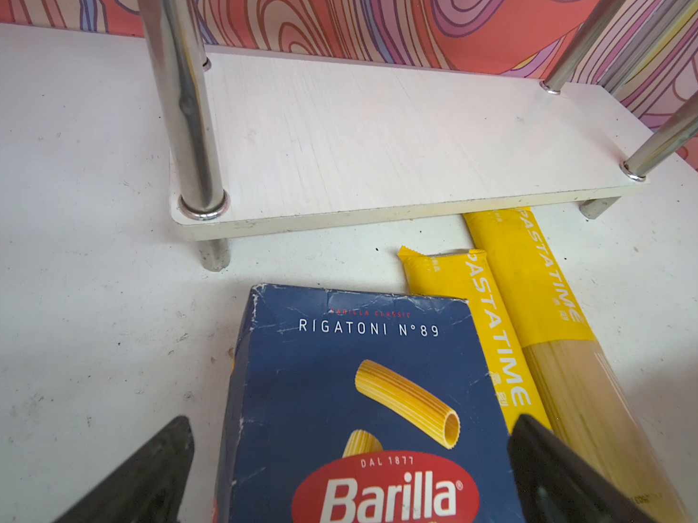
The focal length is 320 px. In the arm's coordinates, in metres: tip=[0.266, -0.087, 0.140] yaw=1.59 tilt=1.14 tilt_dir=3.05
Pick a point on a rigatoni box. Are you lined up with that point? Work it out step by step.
Rigatoni box: at (360, 394)
Spot straight below the gripper: (314, 467)
Offset right in the image ~ 0.023 m
Offset up in the image ~ 0.031 m
Image right, in the arm's axes = (cos(yaw), sin(yaw)) = (cos(1.59), sin(1.59)) = (-0.019, 1.000)
Image up, in the arm's axes = (-sin(yaw), cos(yaw)) = (-1.000, -0.019)
Move = offset right * image right + offset up * image up = 0.023 * (-0.019, 1.000) + 0.031 * (-1.000, -0.019) = (-0.031, 0.022) m
Goal = tip + move = (0.266, -0.087) + (-0.031, 0.022) = (0.235, -0.065) m
Length of the move = sqrt((-0.031)**2 + 0.022**2) = 0.038 m
Lined up (within 0.02 m)? 0.038 >= 0.02, so no
